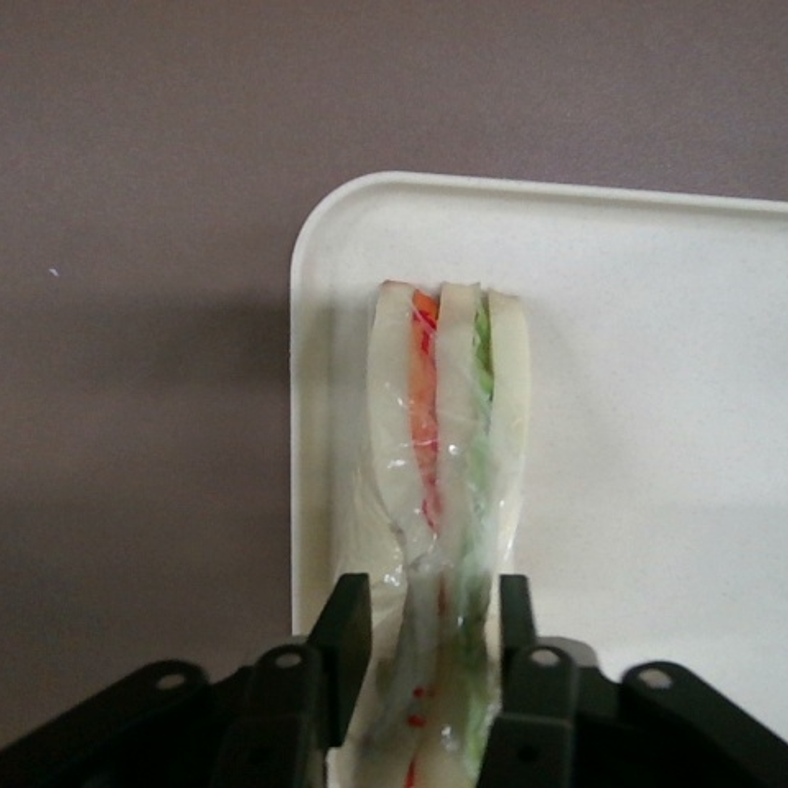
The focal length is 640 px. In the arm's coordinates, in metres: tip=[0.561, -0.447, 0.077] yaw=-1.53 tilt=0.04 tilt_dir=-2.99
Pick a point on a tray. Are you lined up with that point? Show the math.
Tray: pixel (775, 493)
Going straight down, the gripper lands at: (436, 606)
Gap right in the image ≈ 0.121 m
Gap up in the image ≈ 0.002 m
Image right, in the arm's axes = (cos(yaw), sin(yaw)) = (cos(-1.53), sin(-1.53)) = (0.041, -0.999)
Image up, in the arm's axes = (-sin(yaw), cos(yaw)) = (0.999, 0.041)
Move = gap right × image right + gap up × image up = 0.121 × (0.041, -0.999) + 0.002 × (0.999, 0.041) = (0.007, -0.121) m
Target = tip + move = (0.561, -0.447) + (0.007, -0.121) = (0.568, -0.568) m
Distance to move = √(0.007² + (-0.121)²) = 0.121 m
Lined up (within 0.02 m)? 0.121 ≥ 0.02, so no
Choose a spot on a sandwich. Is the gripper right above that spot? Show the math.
Sandwich: pixel (445, 442)
Going straight down, the gripper lands at: (436, 606)
Gap right in the image ≈ 0.003 m
Gap up in the image ≈ 0.042 m
Image right, in the arm's axes = (cos(yaw), sin(yaw)) = (cos(-1.53), sin(-1.53)) = (0.041, -0.999)
Image up, in the arm's axes = (-sin(yaw), cos(yaw)) = (0.999, 0.041)
Move = gap right × image right + gap up × image up = 0.003 × (0.041, -0.999) + 0.042 × (0.999, 0.041) = (0.042, -0.001) m
Target = tip + move = (0.561, -0.447) + (0.042, -0.001) = (0.603, -0.448) m
Distance to move = √(0.042² + (-0.001)²) = 0.042 m
Lined up (within 0.02 m)? 0.042 ≥ 0.02, so no
